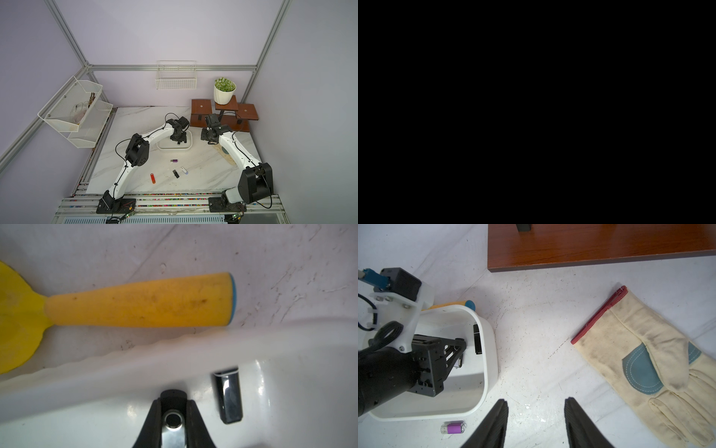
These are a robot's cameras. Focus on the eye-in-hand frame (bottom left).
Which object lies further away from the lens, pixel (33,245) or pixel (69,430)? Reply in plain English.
It would be pixel (69,430).
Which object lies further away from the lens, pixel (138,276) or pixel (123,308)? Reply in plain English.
It would be pixel (138,276).
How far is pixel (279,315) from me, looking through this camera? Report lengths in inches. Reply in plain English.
It's roughly 3.7 in from the lens.
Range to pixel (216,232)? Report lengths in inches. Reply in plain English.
It's roughly 3.2 in from the lens.
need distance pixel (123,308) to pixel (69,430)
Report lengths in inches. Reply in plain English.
4.3 in
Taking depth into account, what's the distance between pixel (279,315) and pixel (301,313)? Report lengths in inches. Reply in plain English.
Estimated: 0.6 in.
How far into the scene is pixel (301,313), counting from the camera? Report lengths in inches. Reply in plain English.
It's 3.8 in away.
